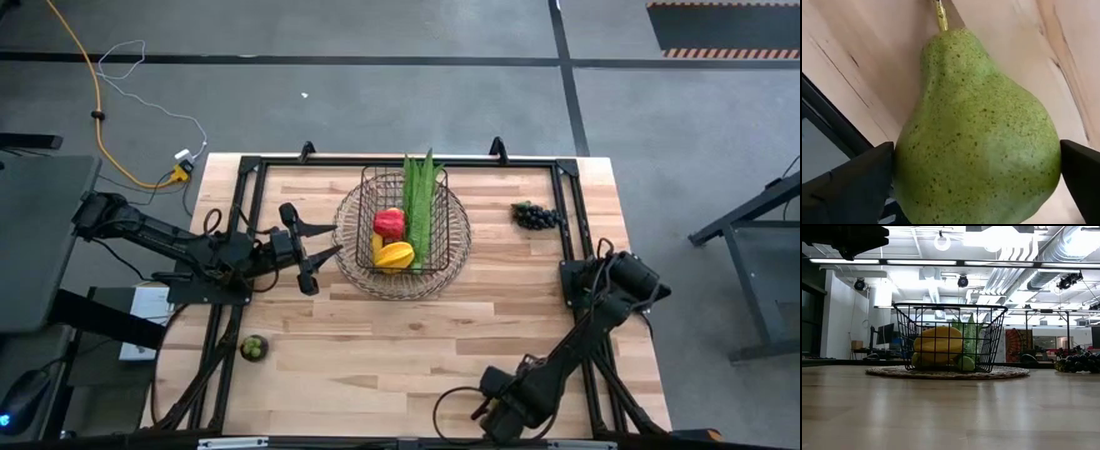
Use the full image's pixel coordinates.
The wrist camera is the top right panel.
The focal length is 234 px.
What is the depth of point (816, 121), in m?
0.148
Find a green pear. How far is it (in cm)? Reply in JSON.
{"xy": [974, 139], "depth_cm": 8.3}
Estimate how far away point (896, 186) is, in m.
0.096
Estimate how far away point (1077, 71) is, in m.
0.127
